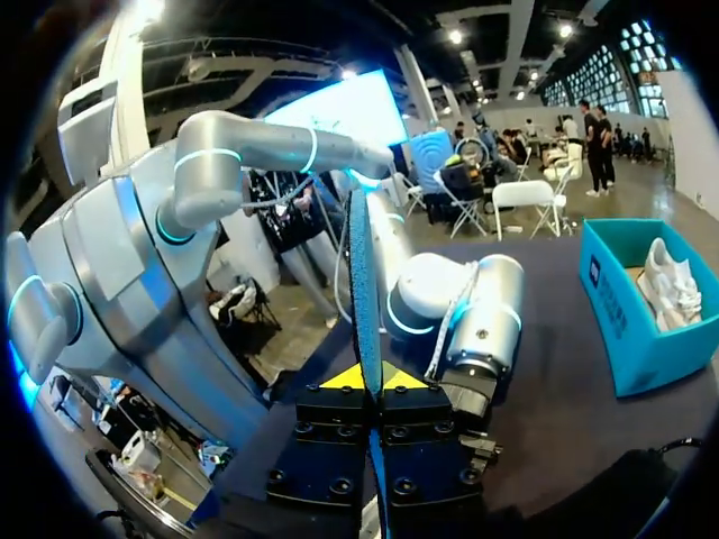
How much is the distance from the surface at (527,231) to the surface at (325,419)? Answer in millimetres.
2776 millimetres.

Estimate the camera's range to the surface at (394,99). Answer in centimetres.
142.8 centimetres.

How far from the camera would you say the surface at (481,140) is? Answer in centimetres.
256.6 centimetres.

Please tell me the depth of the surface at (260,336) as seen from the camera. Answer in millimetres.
2182 millimetres.

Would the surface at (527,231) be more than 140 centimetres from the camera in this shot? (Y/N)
Y.

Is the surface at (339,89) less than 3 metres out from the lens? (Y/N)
Y.

